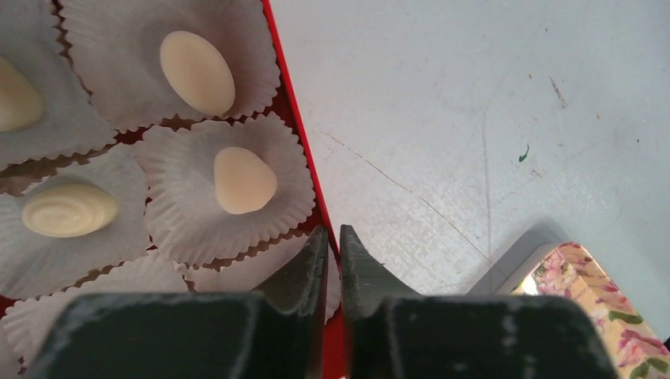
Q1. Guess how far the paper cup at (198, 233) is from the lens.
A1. About 18 centimetres

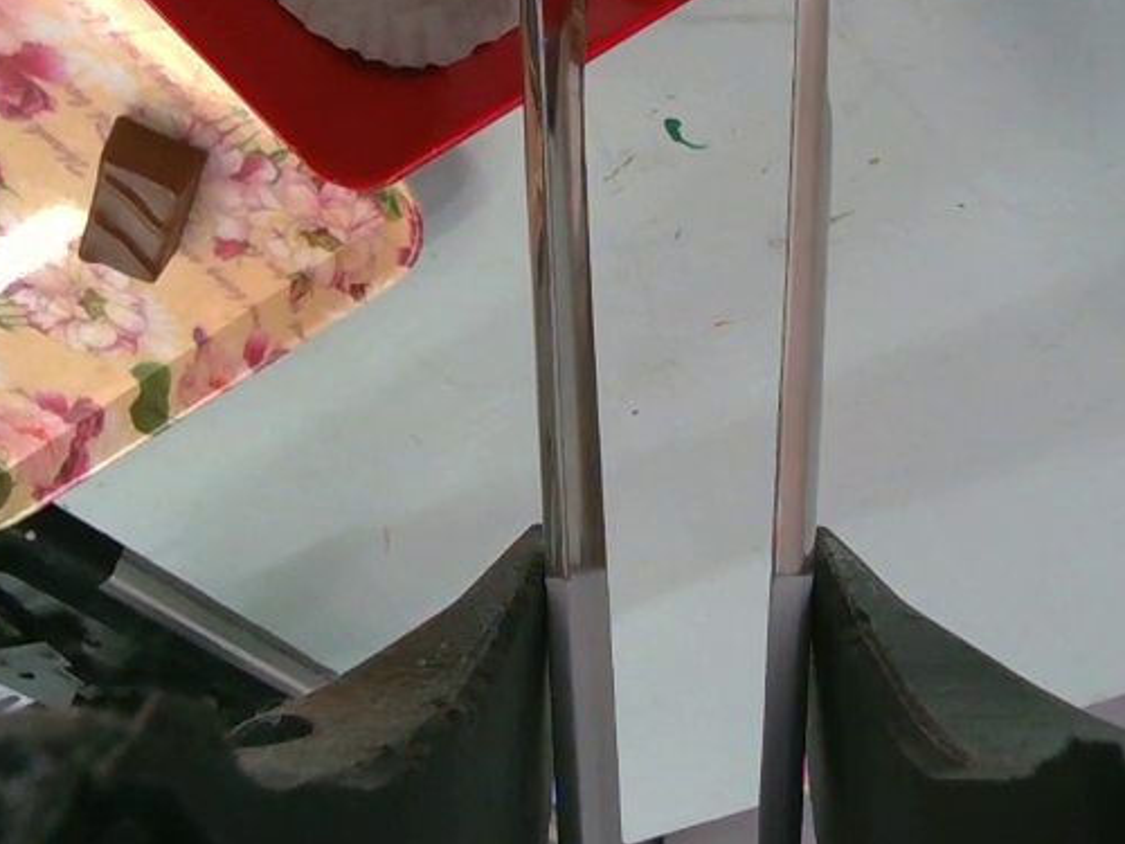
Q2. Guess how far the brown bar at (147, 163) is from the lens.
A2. About 23 centimetres

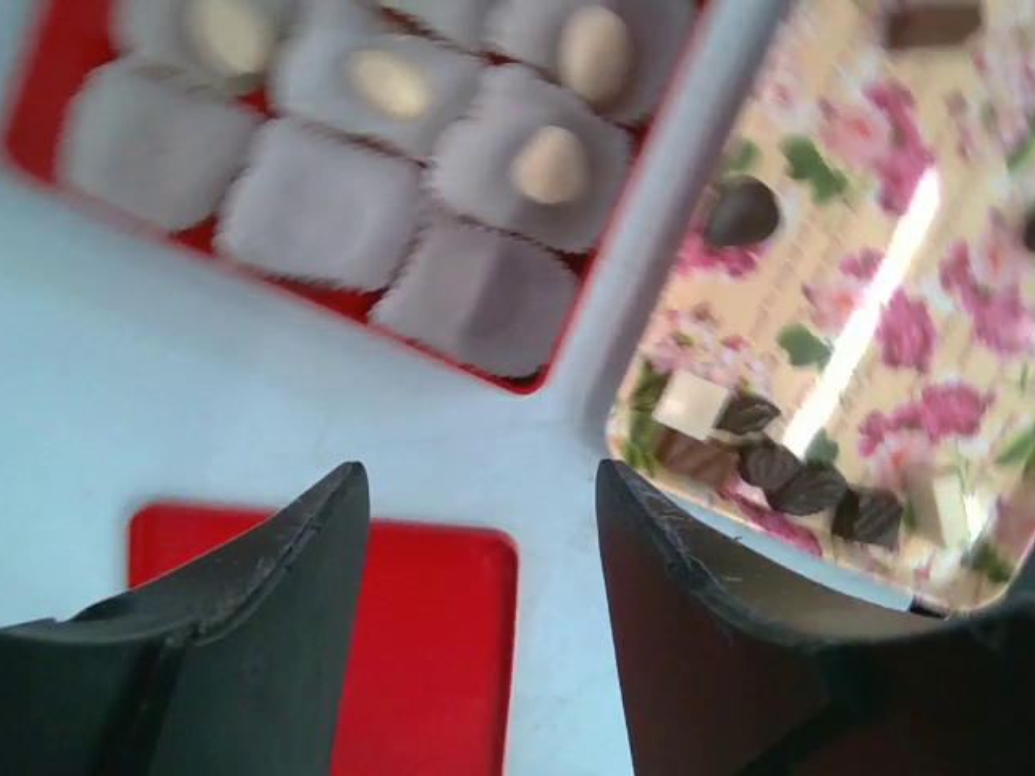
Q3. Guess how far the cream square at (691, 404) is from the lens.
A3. About 33 centimetres

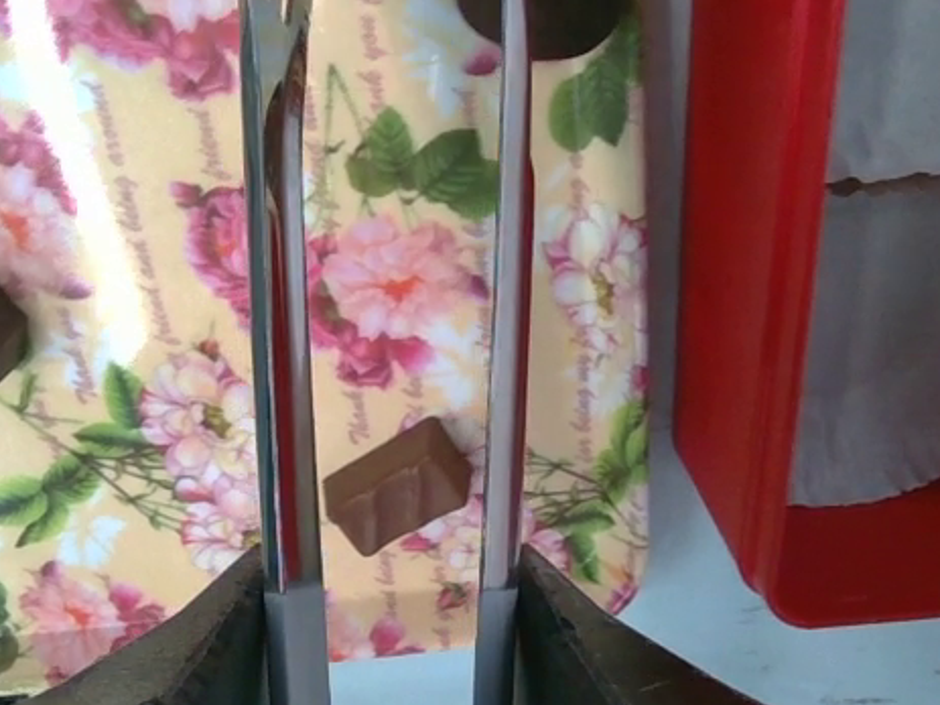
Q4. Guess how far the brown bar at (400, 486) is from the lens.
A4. About 22 centimetres

